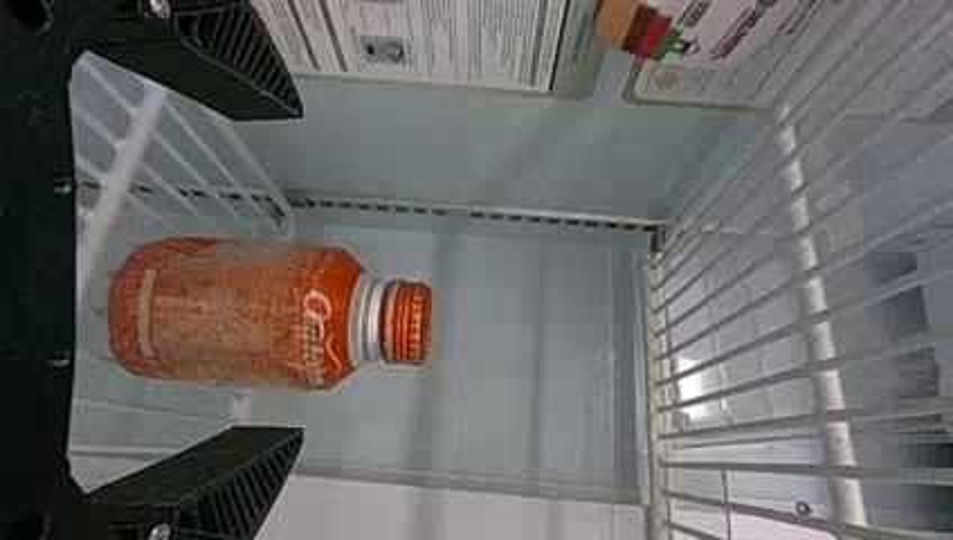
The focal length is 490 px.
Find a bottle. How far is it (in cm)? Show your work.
Position in the image: (241, 313)
Edges: (108, 305), (431, 323)
Apparent size = sqrt((431 - 108)^2 + (323 - 305)^2) = 324 px
Physical size ≈ 13.0 cm
Distance = focal length * physical size / apparent size = 490 * 13.0 / 324 = 19.7 cm
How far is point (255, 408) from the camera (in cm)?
34.1
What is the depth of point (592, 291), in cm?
37.8
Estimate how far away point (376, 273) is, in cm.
37.9
